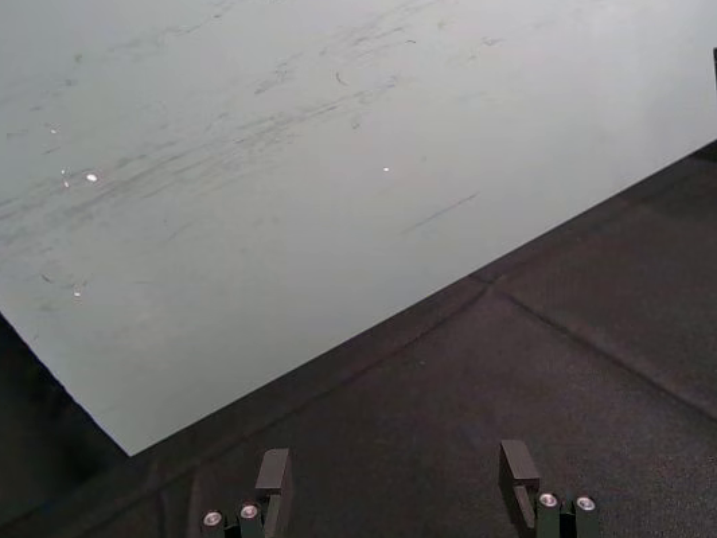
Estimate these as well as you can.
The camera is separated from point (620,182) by 73.8 cm.
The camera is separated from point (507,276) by 49.7 cm.
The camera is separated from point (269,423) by 46.0 cm.
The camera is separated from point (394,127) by 64.6 cm.
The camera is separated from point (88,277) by 63.3 cm.
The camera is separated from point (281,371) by 69.8 cm.
